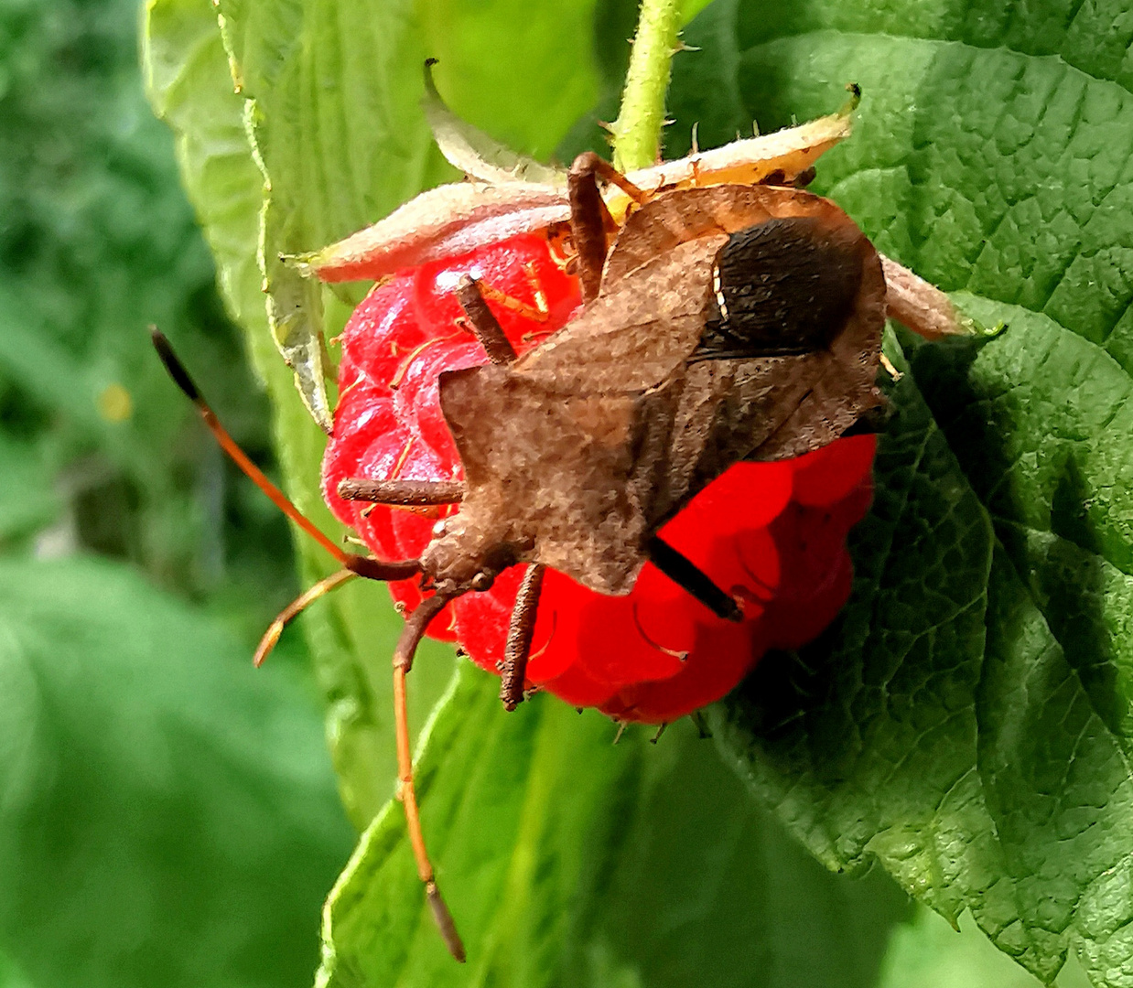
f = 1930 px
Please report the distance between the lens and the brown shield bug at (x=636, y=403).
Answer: ~4.9 centimetres
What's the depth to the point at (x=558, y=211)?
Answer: ~5.1 centimetres
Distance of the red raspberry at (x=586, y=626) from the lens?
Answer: ~5.1 centimetres
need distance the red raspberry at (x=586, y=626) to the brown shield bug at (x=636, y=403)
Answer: ~0.6 centimetres
